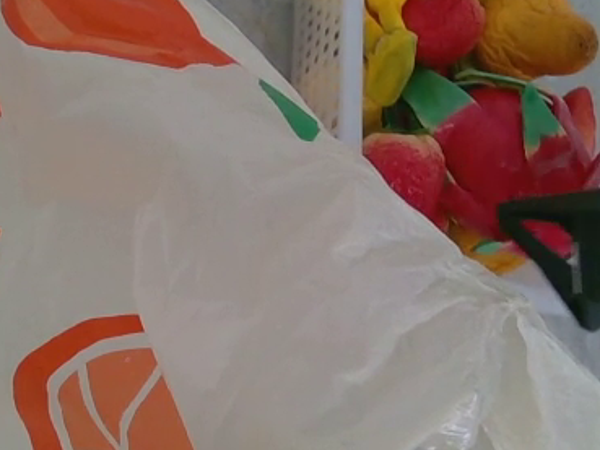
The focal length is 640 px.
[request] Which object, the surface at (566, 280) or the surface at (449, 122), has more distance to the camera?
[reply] the surface at (449, 122)
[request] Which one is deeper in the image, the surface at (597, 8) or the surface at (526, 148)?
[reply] the surface at (597, 8)
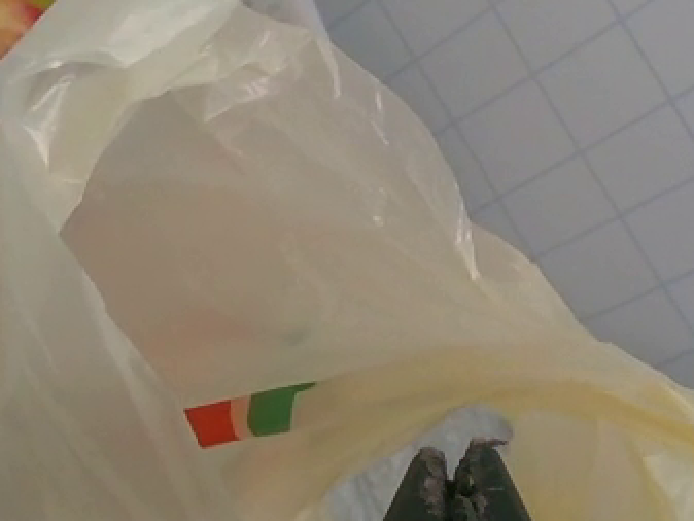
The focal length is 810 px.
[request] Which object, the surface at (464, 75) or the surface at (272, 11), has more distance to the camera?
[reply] the surface at (464, 75)
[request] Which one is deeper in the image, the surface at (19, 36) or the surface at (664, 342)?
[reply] the surface at (664, 342)
